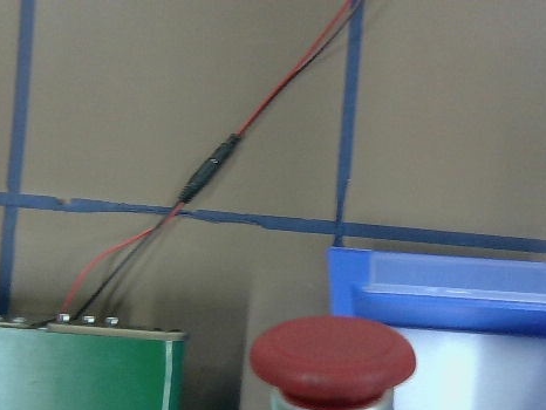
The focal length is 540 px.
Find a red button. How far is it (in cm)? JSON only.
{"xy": [330, 363], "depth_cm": 12.8}
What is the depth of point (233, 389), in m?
0.398
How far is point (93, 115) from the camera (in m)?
0.390
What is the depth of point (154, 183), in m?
0.393
